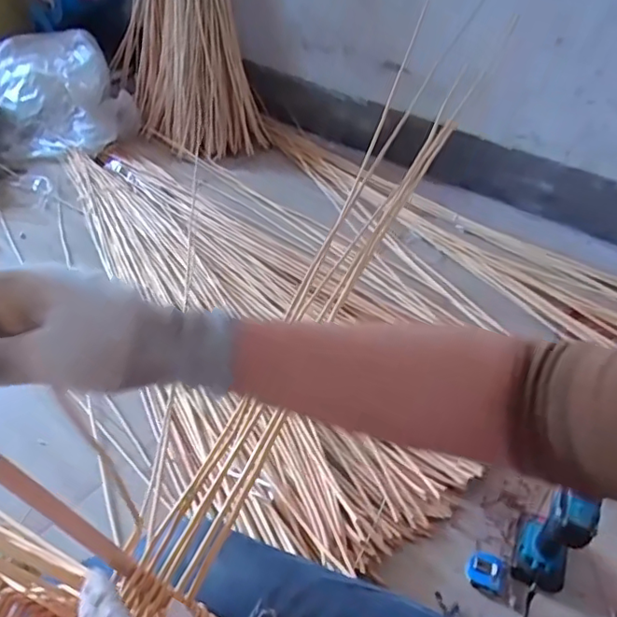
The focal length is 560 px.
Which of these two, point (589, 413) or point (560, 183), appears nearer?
point (589, 413)

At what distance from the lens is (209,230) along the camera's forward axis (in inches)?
55.15

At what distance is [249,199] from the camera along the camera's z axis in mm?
1547

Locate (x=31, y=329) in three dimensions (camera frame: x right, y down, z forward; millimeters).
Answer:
(-147, 11, 292)

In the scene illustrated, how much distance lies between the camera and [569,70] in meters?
1.24

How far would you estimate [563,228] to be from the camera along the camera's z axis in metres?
1.53

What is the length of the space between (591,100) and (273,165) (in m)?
0.83

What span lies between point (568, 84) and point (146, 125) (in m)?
1.17

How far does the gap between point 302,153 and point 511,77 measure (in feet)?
1.98

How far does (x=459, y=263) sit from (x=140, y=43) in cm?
123.8

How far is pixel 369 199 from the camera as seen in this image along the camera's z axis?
1558mm

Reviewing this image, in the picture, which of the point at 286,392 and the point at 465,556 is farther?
the point at 465,556

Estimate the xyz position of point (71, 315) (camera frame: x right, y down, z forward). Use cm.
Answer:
(-12.6, 0.4, 29.3)

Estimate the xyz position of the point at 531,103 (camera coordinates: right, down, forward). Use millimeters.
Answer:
(532, -492, 1366)

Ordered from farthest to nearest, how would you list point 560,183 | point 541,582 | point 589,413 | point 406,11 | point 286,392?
point 560,183, point 406,11, point 541,582, point 286,392, point 589,413

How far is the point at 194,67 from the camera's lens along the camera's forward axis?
1.55 metres

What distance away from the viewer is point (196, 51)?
152.8 centimetres

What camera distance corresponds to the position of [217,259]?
133.7 cm

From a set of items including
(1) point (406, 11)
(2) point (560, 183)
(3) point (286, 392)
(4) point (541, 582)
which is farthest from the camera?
(2) point (560, 183)

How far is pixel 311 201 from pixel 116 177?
55.1cm

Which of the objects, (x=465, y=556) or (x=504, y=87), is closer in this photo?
(x=465, y=556)

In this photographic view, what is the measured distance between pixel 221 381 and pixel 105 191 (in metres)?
1.31

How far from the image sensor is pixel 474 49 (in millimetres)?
1308
